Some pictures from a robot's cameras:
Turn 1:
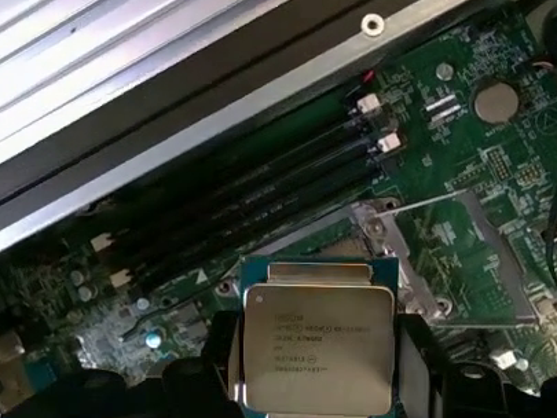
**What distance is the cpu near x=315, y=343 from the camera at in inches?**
around 5.5 in

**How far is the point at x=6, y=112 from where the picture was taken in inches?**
around 12.1 in

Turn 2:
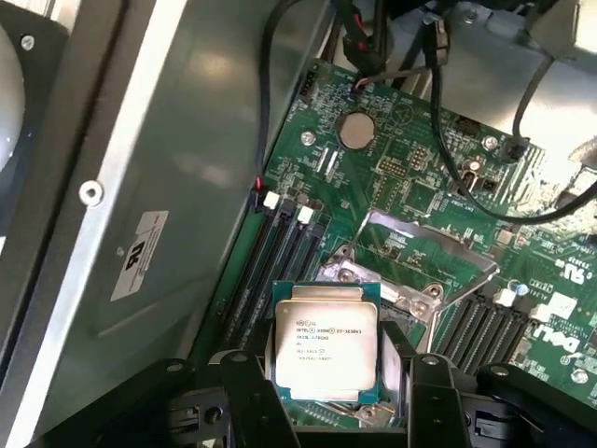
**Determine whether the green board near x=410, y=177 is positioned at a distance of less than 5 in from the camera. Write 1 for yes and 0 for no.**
0

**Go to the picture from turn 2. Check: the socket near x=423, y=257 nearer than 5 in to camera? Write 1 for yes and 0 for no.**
0

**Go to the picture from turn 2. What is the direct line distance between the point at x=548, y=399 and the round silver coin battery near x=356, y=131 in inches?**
around 6.1 in

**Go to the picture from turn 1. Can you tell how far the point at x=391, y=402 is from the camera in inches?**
around 5.4 in

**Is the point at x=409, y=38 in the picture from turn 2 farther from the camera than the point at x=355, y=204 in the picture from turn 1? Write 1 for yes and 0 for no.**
0

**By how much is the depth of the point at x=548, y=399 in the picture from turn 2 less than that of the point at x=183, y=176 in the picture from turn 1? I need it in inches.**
7.6 in

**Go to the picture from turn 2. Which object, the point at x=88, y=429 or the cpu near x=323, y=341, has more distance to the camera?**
the cpu near x=323, y=341

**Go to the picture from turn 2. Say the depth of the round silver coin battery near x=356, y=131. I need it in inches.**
around 8.1 in

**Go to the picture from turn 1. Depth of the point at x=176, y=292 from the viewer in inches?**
around 11.3 in

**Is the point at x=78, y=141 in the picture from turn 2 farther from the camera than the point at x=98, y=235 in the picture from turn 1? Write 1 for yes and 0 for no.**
0

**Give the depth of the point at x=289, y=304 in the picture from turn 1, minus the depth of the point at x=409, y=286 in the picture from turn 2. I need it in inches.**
-2.9 in

